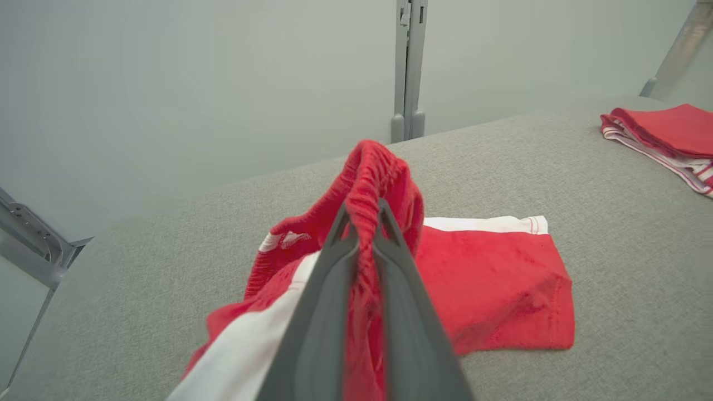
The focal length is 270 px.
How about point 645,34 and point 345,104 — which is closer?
point 345,104

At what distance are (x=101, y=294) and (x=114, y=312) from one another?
0.037 meters

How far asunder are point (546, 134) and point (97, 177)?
3.098 ft

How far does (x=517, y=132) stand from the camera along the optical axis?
0.450 meters

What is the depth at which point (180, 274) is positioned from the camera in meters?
0.275

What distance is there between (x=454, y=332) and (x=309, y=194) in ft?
0.750

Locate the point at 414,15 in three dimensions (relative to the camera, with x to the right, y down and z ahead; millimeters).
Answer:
(138, -419, 641)

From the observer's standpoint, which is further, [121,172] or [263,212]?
[121,172]

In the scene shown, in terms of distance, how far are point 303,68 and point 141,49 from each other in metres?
0.319

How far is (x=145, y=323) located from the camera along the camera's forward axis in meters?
0.239

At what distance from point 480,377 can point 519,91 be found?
944 millimetres

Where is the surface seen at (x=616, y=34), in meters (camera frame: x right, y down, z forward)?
(0.879, -0.527, 0.866)

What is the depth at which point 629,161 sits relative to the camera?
0.363 meters

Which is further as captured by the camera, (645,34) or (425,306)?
(645,34)

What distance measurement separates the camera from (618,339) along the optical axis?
0.204 meters

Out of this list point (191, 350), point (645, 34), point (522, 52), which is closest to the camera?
point (191, 350)

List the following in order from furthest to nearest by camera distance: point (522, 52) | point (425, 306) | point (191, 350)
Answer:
point (522, 52), point (191, 350), point (425, 306)

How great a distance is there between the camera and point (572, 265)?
251mm

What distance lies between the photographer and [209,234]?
0.312m

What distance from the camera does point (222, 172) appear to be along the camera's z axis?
0.723 m

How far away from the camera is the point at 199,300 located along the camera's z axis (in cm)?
25.0

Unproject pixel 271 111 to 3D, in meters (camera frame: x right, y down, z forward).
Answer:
(-0.208, -0.197, 0.667)

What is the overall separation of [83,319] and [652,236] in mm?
584
